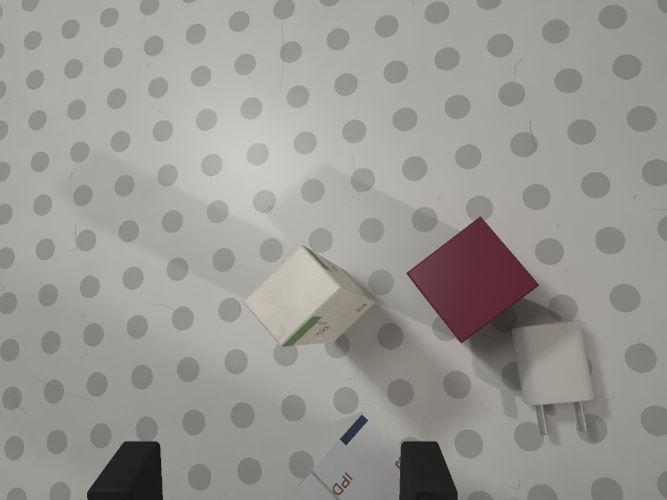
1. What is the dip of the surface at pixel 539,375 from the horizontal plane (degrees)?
6 deg
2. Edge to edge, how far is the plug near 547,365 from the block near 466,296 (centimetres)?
1 centimeter
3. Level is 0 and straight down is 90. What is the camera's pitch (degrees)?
75 deg
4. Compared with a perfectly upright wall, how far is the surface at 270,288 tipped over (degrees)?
90 deg
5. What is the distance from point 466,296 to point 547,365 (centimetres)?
6 centimeters
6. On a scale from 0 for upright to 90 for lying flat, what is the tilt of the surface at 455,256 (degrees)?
90 deg
